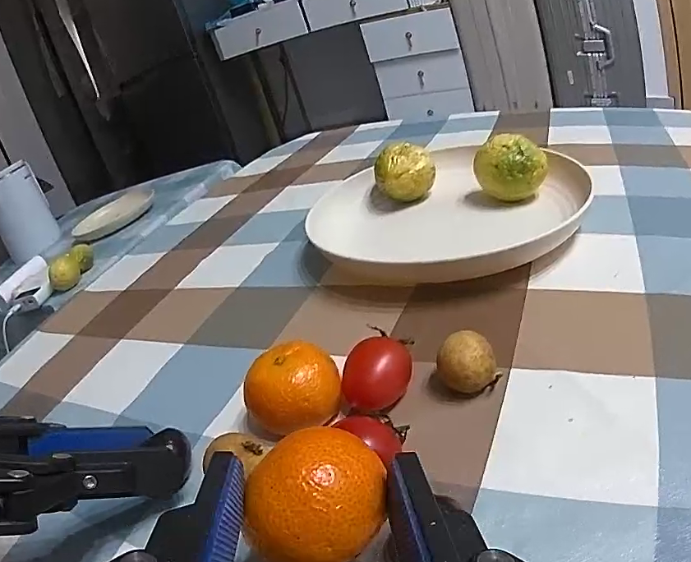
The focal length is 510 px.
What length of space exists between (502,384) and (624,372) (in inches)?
2.18

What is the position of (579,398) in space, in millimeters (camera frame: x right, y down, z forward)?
(96, 45, 187)

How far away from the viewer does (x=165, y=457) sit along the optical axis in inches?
7.22

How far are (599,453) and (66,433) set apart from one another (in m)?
0.219

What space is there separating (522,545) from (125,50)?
8.334ft

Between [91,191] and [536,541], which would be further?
[91,191]

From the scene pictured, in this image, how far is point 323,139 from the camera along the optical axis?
683mm

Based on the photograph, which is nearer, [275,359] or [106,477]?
[106,477]

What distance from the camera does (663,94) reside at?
1.843m

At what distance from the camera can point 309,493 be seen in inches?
4.17

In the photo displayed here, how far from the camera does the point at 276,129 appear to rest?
2.355 metres

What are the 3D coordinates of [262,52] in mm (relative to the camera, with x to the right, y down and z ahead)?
(-380, -1114, 2248)

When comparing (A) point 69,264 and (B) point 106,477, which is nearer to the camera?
(B) point 106,477

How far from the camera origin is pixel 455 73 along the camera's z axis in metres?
1.729

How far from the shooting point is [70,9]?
81.75 inches

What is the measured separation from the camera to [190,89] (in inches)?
81.77

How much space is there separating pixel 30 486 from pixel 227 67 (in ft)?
7.514
